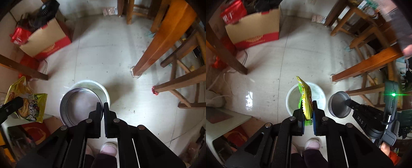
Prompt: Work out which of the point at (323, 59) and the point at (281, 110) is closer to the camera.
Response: The point at (281, 110).

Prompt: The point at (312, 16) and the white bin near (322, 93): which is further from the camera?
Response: The point at (312, 16).

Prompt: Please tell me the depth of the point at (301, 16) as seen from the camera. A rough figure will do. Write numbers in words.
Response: Six hundred sixty-five millimetres.

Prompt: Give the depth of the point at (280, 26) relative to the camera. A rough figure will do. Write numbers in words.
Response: Five hundred sixty-seven millimetres.

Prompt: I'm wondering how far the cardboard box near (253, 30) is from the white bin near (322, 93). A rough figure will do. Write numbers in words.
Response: Five hundred fifty-seven millimetres.

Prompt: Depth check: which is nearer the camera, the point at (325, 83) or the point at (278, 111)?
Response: The point at (278, 111).

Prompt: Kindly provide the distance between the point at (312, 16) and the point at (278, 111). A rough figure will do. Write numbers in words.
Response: Nine hundred eighty-seven millimetres.

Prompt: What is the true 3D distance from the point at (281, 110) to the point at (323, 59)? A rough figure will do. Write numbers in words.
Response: Four hundred eighty-six millimetres.

